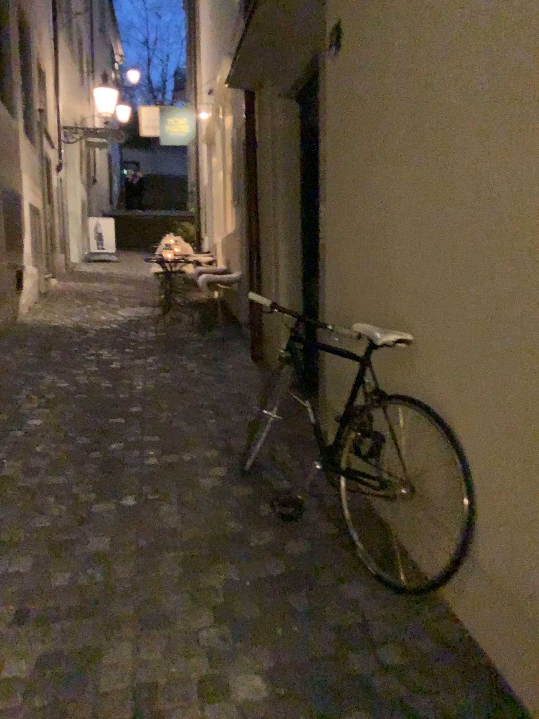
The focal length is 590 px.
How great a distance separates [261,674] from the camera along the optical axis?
168 cm

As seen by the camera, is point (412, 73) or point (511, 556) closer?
point (511, 556)

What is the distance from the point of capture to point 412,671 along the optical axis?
167cm

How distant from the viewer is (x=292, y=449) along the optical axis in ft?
10.7

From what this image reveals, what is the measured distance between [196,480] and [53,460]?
0.80 m

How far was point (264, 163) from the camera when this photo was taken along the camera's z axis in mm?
4410

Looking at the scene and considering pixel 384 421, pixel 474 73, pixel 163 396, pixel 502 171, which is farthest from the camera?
pixel 163 396

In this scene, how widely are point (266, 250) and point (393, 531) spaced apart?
275 centimetres

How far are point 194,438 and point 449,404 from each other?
187cm

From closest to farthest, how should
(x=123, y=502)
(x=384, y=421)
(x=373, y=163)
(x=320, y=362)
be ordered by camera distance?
(x=384, y=421)
(x=373, y=163)
(x=123, y=502)
(x=320, y=362)

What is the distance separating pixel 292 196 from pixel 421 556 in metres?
2.99

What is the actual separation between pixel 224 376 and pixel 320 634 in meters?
3.02

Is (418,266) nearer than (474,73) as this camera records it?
No

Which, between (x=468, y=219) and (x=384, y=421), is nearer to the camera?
(x=468, y=219)

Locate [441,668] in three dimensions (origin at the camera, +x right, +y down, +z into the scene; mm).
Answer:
(491, 902, 1677)

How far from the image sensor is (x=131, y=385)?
14.6 feet

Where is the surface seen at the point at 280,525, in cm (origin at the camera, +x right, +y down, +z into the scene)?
(5, 73, 246)

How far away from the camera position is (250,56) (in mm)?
4074

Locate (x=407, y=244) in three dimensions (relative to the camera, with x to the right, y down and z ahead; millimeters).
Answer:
(517, -399, 2193)

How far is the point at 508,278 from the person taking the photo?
1542mm

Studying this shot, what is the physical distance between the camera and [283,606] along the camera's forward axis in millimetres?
1960

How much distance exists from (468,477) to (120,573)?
1.28 meters

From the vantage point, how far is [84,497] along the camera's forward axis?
2.71 metres
